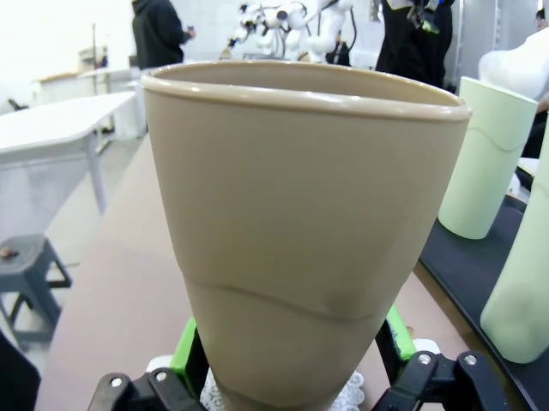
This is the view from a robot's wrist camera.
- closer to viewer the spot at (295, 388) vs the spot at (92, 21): The spot at (295, 388).
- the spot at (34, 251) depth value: 3 ft.
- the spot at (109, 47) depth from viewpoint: 10 ft.
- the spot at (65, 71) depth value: 11 ft.
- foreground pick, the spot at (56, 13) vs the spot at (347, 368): The spot at (347, 368).
